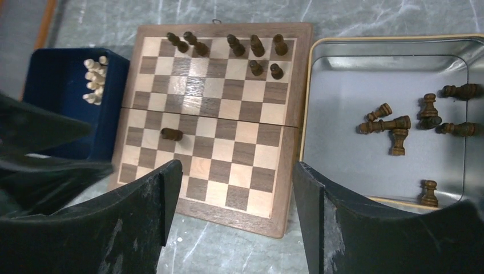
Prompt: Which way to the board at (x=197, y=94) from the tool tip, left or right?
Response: In the photo, the board at (x=197, y=94) is found to the left of the gripper.

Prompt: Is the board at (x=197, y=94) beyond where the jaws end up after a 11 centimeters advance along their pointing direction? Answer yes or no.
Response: Yes.

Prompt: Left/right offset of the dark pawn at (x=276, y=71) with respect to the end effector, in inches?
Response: The side-to-side move that centers the gripper on the dark pawn at (x=276, y=71) is 1.7 inches right.

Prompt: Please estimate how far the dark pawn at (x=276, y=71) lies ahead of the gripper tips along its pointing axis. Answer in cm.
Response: The remaining forward travel before the fingers are even with the dark pawn at (x=276, y=71) is 18.3 centimeters.

